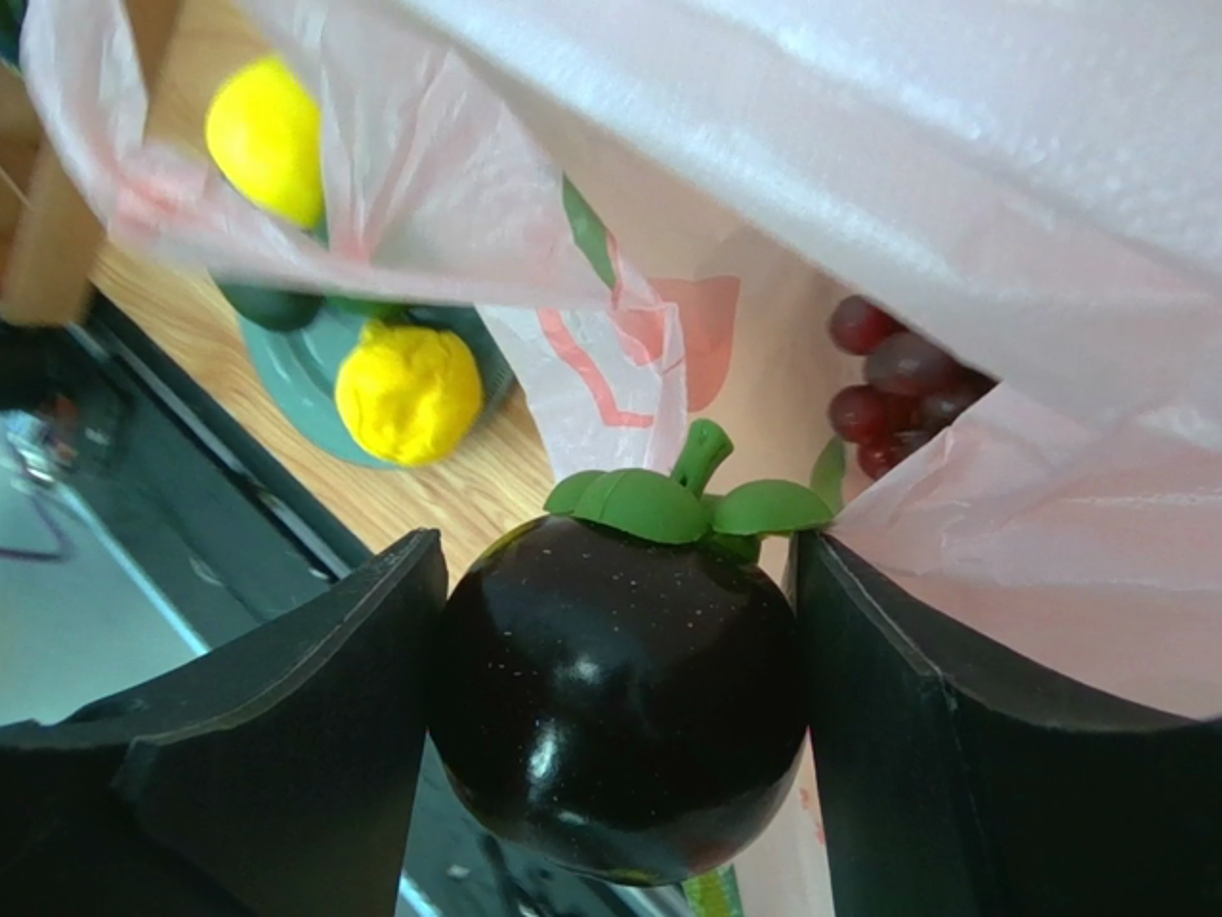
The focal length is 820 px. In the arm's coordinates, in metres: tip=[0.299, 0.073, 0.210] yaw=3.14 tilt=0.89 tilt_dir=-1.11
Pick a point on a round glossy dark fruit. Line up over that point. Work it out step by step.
Round glossy dark fruit: pixel (615, 698)
Where the gripper would land: (612, 550)
Error right in the picture ≈ 0.018 m
Error up in the picture ≈ -0.013 m
Picture right, in the arm's axes = (cos(yaw), sin(yaw)) = (cos(3.14), sin(3.14)) = (-1.000, 0.002)
Picture up, in the arm's axes = (-sin(yaw), cos(yaw)) = (-0.002, -1.000)
Move = error right · picture right + error up · picture up = 0.018 · (-1.000, 0.002) + (-0.013) · (-0.002, -1.000) = (-0.018, 0.013) m
New position = tip + move = (0.299, 0.073) + (-0.018, 0.013) = (0.281, 0.086) m
Length of the move = √((-0.018)² + 0.013²) = 0.022 m
Already lined up (within 0.02 m)? 0.022 ≥ 0.02, so no
